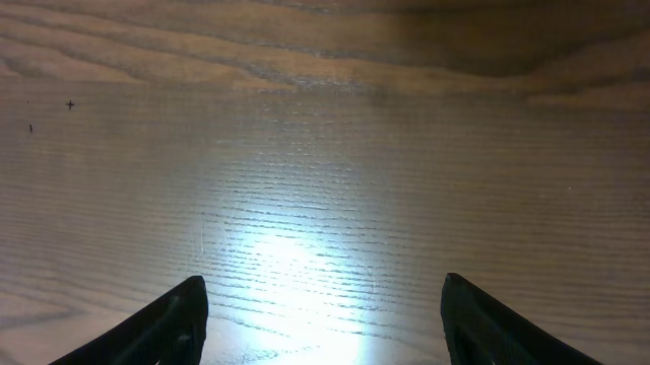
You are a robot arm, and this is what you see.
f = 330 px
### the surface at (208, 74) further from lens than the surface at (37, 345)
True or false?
false

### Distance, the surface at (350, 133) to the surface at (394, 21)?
Around 2.8 inches, point to point.

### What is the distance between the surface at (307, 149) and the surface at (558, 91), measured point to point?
Straight line: 6.0 inches.

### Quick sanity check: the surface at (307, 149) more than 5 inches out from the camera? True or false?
true

